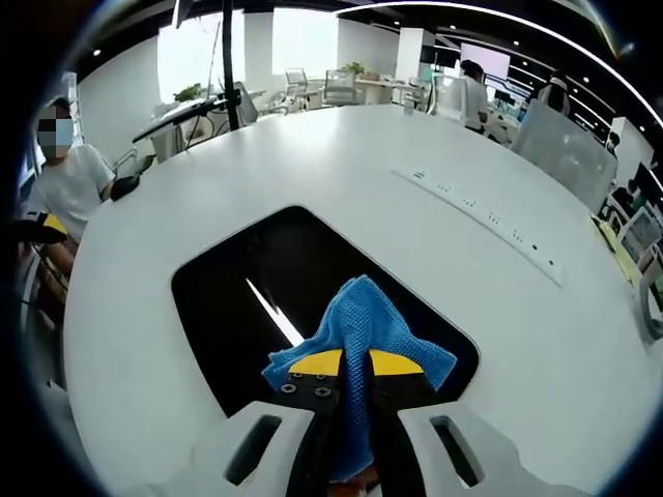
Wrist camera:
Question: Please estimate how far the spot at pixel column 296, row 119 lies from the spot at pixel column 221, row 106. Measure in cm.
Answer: 34.7

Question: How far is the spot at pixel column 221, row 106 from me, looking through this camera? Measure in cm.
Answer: 57.7

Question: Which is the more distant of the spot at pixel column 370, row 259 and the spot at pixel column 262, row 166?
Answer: spot at pixel column 262, row 166

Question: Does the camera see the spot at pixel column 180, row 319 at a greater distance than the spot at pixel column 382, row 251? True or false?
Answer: false

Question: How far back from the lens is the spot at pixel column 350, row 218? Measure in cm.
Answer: 23.6

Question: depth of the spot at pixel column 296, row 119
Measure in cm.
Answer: 54.6

